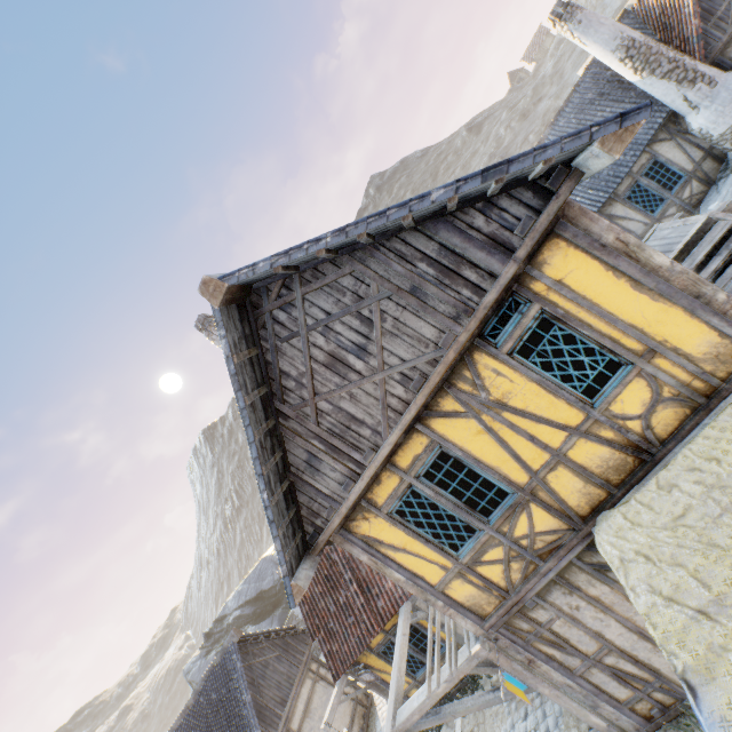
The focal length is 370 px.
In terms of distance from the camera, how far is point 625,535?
14.3 feet

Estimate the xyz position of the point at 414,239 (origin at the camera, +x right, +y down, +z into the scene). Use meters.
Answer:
(0.58, -1.52, 4.40)

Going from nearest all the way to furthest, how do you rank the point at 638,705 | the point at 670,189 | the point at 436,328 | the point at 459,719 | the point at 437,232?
the point at 437,232, the point at 436,328, the point at 638,705, the point at 459,719, the point at 670,189

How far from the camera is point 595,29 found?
11562 mm

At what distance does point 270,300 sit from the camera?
493 cm

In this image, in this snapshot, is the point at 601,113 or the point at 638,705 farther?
the point at 601,113

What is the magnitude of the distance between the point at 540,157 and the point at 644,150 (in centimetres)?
1391

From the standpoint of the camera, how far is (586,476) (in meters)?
4.91

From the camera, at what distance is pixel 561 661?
5.77 m

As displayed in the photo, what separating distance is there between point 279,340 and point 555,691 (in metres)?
7.10

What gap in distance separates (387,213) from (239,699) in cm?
1620

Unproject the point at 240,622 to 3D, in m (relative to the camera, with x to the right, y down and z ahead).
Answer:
(-10.14, 20.79, 29.64)

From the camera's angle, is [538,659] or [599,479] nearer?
[599,479]

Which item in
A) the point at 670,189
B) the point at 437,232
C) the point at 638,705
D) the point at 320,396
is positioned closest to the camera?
the point at 437,232

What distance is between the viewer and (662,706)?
18.3 feet

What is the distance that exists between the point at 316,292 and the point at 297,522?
3.54 metres

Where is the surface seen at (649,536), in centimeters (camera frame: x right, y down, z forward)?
(313, 189, 404)

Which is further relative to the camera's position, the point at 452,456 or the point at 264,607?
the point at 264,607

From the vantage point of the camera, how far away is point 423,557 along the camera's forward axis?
226 inches

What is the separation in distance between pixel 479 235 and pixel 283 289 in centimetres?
256

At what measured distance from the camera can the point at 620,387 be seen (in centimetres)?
456

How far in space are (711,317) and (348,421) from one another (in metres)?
4.52

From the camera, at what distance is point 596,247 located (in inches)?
167
